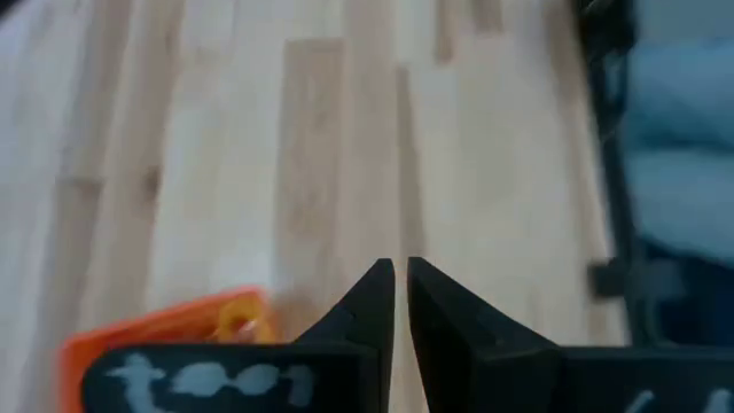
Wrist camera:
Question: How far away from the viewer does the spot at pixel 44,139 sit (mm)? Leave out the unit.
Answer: 285

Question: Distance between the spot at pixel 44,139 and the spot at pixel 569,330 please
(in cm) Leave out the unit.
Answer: 41

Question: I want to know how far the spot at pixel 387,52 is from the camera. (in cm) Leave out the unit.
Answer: 30

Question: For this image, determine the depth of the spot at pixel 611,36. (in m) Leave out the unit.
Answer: 0.27

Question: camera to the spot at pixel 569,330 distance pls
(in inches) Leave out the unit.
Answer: 10

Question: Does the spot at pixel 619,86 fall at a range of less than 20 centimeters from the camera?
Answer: No

